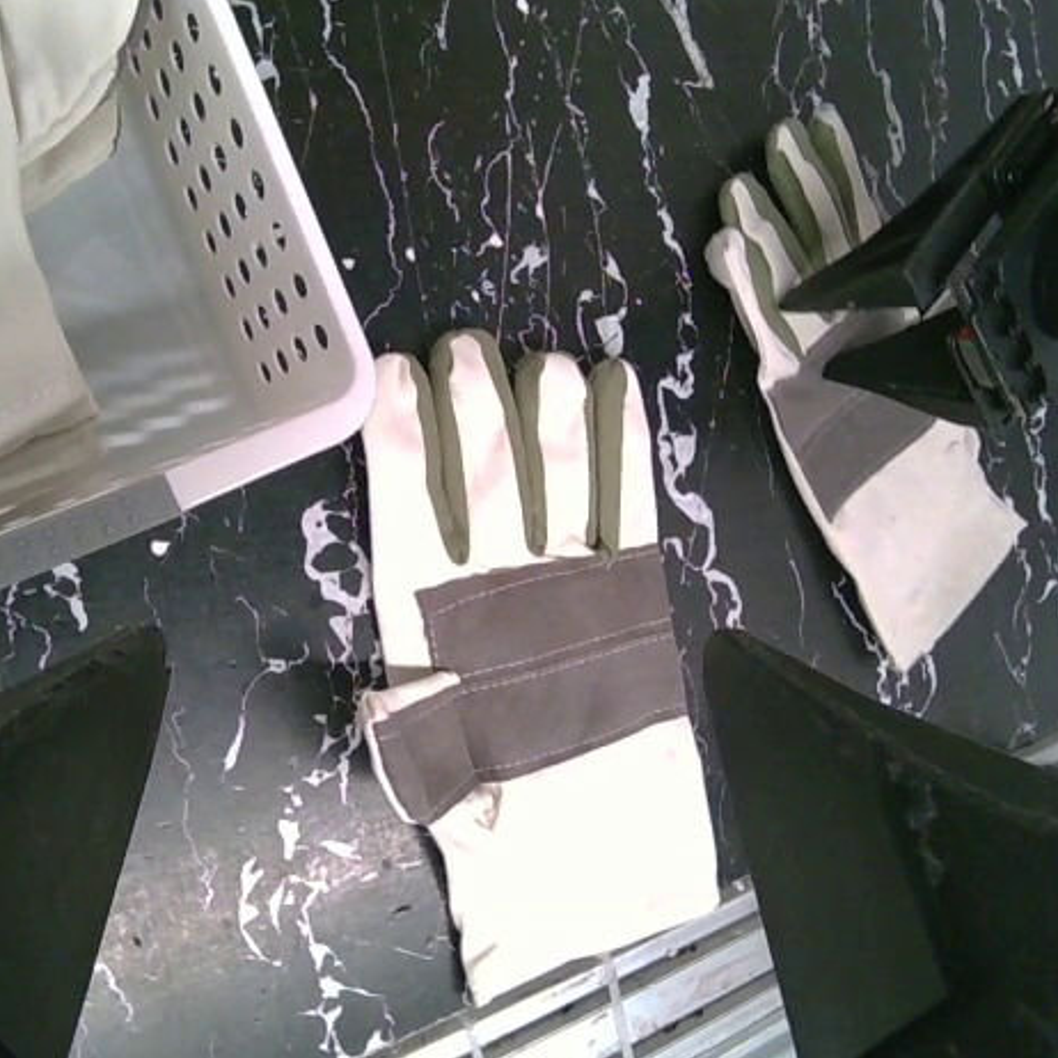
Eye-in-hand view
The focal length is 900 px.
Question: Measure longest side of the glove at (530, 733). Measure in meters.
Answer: 0.250

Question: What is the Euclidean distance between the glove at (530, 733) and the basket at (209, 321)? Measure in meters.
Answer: 0.190

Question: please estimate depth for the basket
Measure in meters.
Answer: 0.305

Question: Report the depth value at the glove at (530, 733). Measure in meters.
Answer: 0.342

